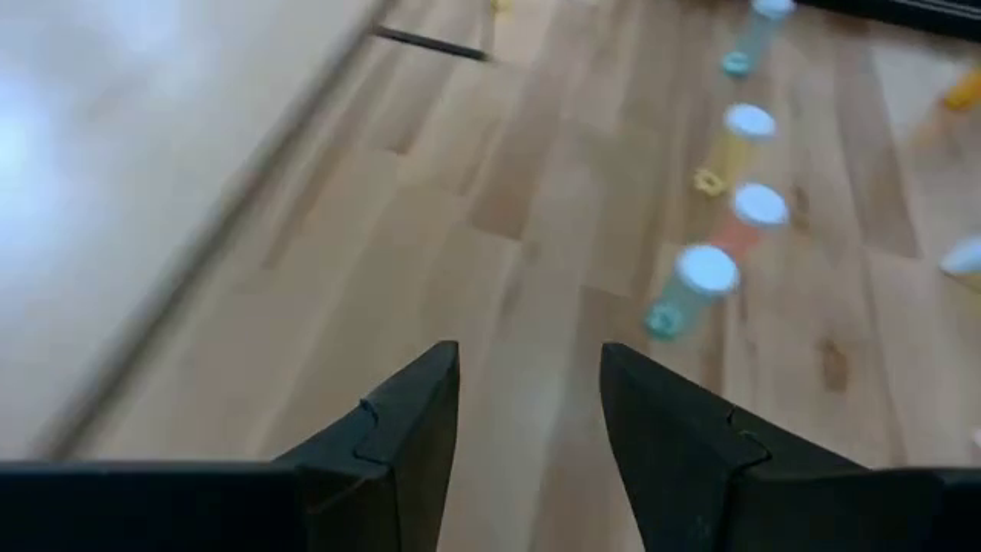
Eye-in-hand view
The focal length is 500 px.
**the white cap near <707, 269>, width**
2.9 centimetres

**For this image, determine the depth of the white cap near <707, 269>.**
24.2 centimetres

